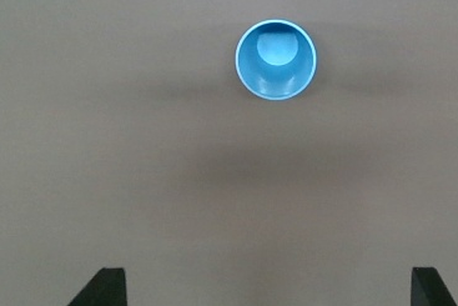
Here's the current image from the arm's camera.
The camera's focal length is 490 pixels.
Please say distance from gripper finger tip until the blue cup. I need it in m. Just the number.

0.418

